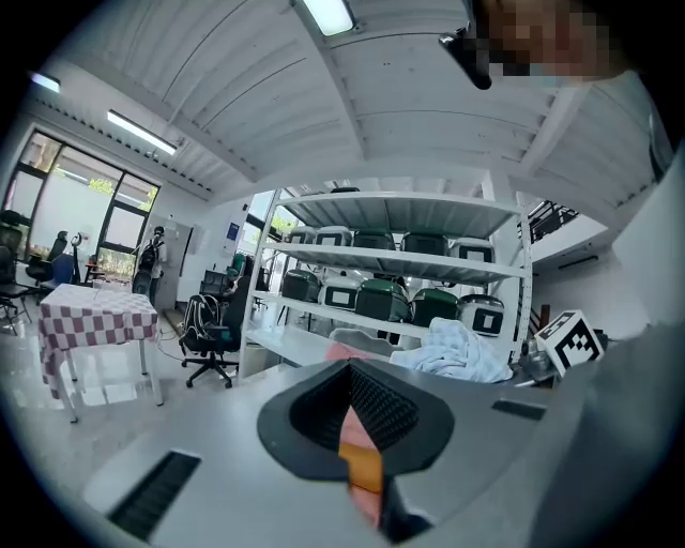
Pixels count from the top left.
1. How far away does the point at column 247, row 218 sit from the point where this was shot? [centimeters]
419.6 cm
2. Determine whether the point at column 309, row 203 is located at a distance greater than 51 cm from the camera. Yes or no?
Yes
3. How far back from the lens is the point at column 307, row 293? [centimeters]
119.9 cm
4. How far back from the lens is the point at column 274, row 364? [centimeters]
157.3 cm
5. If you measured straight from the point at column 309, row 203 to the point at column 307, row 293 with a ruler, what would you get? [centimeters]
75.2 cm
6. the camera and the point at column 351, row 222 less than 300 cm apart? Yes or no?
Yes
